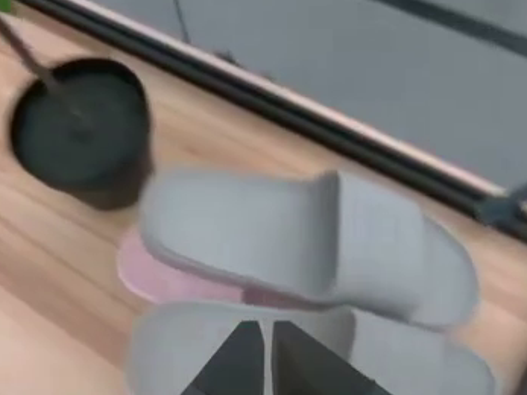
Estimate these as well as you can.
narrower than 5.8 cm, the top grey slide at pixel <325, 240>?
=> no
Could you estimate how far the top grey slide at pixel <325, 240> is from the camera? [centimetres] Leave out the unit.
=> 35.1
What is the longest dimension of the top grey slide at pixel <325, 240>? [centimetres] Leave out the unit.
=> 25.9
Not the pixel distance, the real one: how far is the broad strap at pixel <378, 263> from the top grey slide at pixel <325, 240>? [centimetres] Leave out the unit.
=> 4.0
